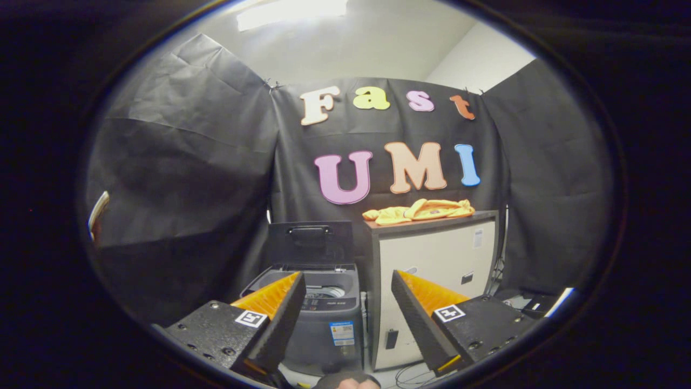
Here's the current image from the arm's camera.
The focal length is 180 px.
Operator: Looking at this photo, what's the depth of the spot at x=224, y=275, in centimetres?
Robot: 49.3
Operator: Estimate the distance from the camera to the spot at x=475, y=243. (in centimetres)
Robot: 37.4
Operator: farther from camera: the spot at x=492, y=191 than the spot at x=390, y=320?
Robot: Yes
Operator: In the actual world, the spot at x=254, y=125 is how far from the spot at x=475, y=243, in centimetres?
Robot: 103.2
